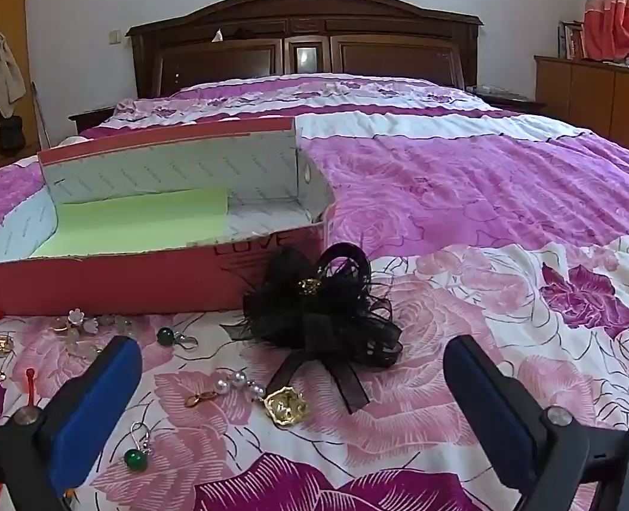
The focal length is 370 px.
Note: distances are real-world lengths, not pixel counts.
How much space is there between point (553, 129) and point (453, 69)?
4.148ft

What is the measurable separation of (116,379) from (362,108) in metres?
0.992

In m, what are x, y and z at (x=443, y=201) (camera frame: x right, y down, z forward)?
(0.124, -0.050, 0.335)

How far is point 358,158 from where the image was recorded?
17.82 inches

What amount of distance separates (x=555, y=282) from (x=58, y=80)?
105.66 inches

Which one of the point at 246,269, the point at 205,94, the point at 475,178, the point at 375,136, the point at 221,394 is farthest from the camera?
the point at 205,94

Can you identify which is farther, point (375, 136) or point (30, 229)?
point (375, 136)

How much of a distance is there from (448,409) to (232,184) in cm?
27.9

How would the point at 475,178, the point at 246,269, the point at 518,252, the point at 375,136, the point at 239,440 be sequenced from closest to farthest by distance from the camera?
the point at 239,440, the point at 246,269, the point at 518,252, the point at 475,178, the point at 375,136

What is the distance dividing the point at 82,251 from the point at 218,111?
94.1cm

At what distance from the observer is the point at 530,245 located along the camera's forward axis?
272 mm

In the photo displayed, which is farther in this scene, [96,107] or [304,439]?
[96,107]

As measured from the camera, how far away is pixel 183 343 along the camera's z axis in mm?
193

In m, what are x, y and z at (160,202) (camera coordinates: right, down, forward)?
(-0.152, -0.052, 0.338)

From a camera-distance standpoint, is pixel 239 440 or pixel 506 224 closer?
pixel 239 440

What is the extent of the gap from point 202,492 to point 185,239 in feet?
0.730

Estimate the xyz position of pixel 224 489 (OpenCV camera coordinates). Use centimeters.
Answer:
(-3.2, 8.8, 11.4)

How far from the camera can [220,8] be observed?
1650 mm

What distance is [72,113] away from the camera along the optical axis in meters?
1.904

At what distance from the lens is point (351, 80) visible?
145.4 centimetres

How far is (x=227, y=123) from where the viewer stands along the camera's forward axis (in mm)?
305

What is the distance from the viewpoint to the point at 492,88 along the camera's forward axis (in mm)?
1907

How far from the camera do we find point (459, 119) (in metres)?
0.828
